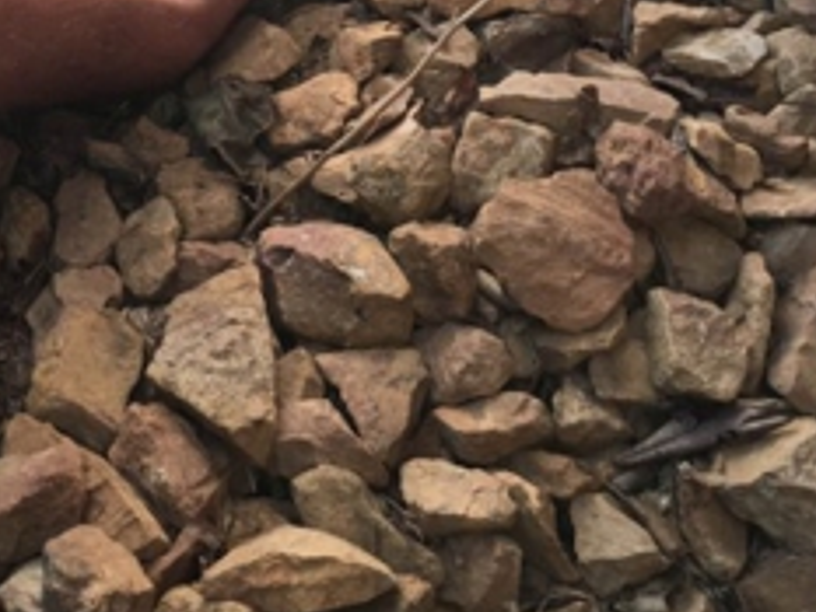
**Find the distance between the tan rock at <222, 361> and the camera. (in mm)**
849mm, roughly.

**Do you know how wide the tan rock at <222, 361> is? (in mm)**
Maybe 39mm.

